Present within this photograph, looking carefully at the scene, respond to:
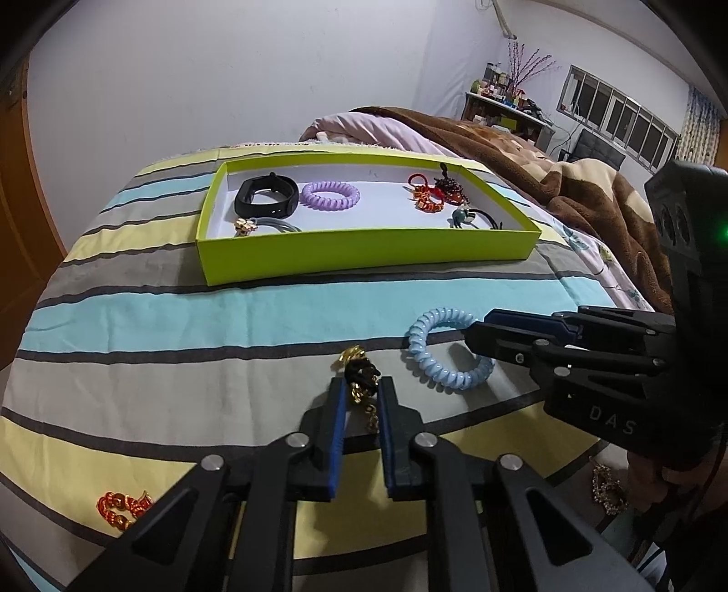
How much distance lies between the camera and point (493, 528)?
1.98 inches

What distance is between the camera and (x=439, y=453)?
0.224 ft

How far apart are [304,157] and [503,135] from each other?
3.807 ft

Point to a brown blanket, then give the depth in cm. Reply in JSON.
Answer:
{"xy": [523, 173], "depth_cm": 55.2}

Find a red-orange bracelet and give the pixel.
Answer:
(121,505)

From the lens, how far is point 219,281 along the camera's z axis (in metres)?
0.156

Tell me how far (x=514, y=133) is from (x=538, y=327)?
2499 millimetres

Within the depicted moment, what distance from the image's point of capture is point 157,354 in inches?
4.78

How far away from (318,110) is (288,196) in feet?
4.202

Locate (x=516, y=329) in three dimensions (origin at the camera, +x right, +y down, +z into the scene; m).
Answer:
(0.079, 0.009, 0.125)

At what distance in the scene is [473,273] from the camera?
0.663 ft

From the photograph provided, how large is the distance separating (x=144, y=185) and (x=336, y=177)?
0.251 metres

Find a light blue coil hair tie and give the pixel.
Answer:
(443, 347)

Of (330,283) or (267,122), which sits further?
(267,122)

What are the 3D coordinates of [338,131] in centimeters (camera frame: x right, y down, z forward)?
(-5.1, -44.4, 58.0)

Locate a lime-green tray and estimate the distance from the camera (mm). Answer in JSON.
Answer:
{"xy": [365, 259], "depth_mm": 177}

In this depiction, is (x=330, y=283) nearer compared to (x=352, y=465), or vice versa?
(x=352, y=465)

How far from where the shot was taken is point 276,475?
60 mm

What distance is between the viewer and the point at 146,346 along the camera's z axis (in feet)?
0.402

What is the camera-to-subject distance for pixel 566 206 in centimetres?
48.1

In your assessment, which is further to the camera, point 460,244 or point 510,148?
point 510,148
